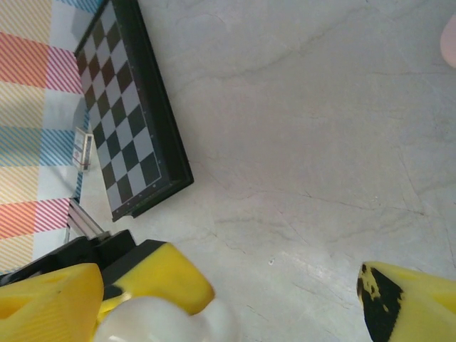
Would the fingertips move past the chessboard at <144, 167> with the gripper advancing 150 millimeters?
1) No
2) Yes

1)

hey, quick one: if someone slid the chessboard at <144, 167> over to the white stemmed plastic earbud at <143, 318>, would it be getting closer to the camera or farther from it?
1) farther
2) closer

2)

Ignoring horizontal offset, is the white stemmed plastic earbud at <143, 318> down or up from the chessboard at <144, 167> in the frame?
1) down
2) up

1)

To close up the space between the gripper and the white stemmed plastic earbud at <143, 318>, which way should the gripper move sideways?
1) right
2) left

2)

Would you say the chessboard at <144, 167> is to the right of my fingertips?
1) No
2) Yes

1)

